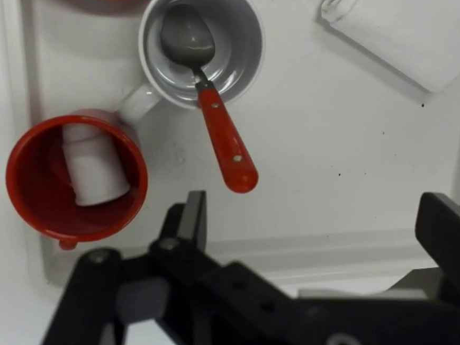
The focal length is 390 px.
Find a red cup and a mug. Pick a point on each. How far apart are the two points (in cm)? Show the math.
Red cup: pixel (70, 223), depth: about 29.4 cm
Mug: pixel (226, 8), depth: about 27.4 cm
Gap in the image plane: about 19.5 cm
Depth gap = 29.4 - 27.4 = 2.0 cm
Total distance = sqrt(gap in the image plane^2 + depth gap^2) = sqrt(19.5^2 + 2.0^2) = 19.6 cm
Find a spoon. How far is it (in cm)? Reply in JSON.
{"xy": [188, 44], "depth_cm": 31.1}
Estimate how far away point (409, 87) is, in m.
0.392
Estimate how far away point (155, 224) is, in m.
0.377
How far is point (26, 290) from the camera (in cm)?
36.5
